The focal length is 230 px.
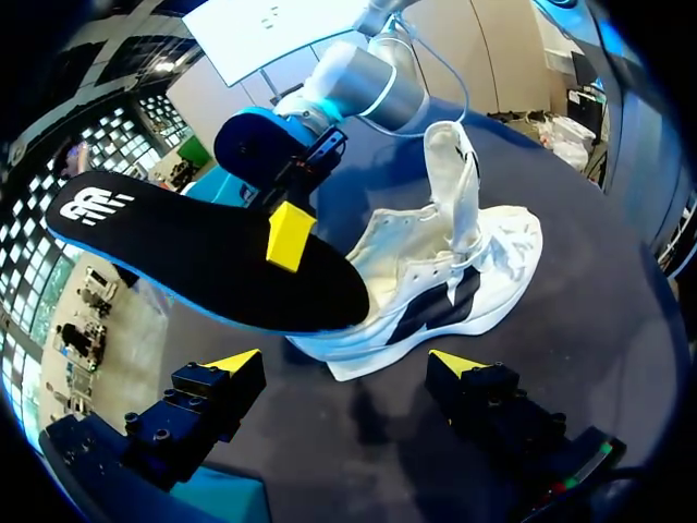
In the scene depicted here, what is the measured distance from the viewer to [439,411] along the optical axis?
17.1 centimetres

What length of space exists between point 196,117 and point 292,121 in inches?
104.49

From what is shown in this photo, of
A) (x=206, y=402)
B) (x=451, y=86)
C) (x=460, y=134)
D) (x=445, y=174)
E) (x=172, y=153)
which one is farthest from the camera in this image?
(x=172, y=153)

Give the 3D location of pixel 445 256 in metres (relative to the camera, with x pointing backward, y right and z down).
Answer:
(-0.152, 0.070, -0.007)

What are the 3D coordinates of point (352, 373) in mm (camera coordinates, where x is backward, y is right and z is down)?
(-214, 6, 107)

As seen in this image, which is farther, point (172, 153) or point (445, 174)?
point (172, 153)

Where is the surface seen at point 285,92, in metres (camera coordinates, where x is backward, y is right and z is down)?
(-1.201, -0.413, -1.194)

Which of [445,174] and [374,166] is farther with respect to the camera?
[374,166]

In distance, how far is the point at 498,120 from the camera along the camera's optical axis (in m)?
1.705

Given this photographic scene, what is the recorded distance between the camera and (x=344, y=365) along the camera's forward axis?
0.210 m

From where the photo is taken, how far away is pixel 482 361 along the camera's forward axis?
0.593 feet

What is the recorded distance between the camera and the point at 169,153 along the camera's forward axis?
14.880ft

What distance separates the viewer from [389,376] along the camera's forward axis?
8.36 inches

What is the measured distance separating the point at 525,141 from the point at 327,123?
1.406 ft

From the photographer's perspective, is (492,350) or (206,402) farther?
(492,350)

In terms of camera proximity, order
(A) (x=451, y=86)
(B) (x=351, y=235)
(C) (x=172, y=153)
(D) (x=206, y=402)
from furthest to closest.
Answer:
(C) (x=172, y=153), (A) (x=451, y=86), (B) (x=351, y=235), (D) (x=206, y=402)

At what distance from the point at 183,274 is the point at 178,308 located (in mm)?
522

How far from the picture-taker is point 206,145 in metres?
2.048

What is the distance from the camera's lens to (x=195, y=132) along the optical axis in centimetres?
188.1

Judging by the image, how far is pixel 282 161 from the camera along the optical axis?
187 millimetres

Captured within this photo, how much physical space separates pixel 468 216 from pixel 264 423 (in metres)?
0.305

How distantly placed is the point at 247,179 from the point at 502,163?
41.1 cm

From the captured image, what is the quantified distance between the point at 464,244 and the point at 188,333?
504mm
